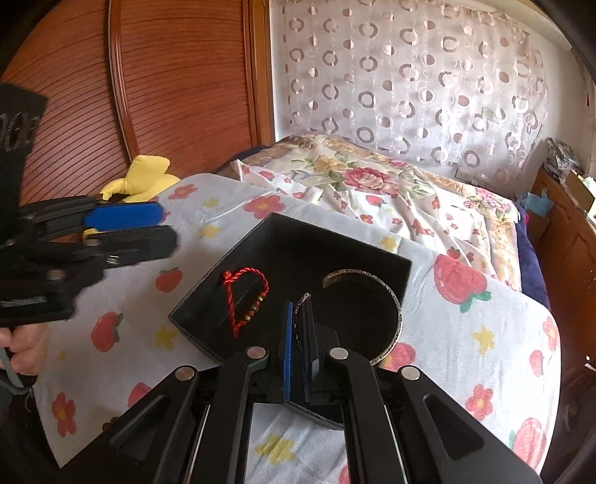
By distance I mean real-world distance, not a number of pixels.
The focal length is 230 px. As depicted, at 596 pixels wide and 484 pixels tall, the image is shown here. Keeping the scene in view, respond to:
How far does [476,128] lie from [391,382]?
196.1cm

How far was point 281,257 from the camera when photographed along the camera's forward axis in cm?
21.5

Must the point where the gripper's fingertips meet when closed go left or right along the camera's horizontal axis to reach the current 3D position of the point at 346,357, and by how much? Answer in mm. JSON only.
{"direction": "right", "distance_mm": 17}

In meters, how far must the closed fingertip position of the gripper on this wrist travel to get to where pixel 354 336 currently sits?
0.070

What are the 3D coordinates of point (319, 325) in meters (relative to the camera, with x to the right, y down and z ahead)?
(0.010, 0.034, 0.100)

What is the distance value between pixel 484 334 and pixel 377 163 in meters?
1.067

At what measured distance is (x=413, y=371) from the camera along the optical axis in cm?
6.4

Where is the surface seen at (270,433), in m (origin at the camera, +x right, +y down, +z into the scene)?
(-0.018, 0.127, 0.121)

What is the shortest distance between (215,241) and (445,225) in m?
0.768

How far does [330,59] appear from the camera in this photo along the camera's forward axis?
4.505ft

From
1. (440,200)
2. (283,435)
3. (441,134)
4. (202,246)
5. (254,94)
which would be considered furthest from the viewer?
(441,134)

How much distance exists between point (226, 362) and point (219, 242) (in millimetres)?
208

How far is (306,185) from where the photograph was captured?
0.882 meters

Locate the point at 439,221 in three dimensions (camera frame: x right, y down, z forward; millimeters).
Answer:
(511, -106, 705)

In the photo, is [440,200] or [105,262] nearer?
[105,262]

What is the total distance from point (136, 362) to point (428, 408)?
0.219 meters

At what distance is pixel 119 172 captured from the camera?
61.6 cm

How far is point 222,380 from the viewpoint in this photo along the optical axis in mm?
63

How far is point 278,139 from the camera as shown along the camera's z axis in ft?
7.019

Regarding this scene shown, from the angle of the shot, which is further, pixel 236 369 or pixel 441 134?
pixel 441 134

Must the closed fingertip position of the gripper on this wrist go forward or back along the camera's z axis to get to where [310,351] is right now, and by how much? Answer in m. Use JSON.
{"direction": "back", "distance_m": 0.049}

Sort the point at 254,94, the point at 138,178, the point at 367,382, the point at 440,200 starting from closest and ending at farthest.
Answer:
1. the point at 367,382
2. the point at 138,178
3. the point at 440,200
4. the point at 254,94

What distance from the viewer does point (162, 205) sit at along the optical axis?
0.335m

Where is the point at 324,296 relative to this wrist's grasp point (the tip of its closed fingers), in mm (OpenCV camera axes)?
(23, 3, 71)

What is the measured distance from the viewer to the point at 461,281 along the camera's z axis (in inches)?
8.13

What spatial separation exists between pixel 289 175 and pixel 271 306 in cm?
79.9

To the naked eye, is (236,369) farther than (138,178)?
No
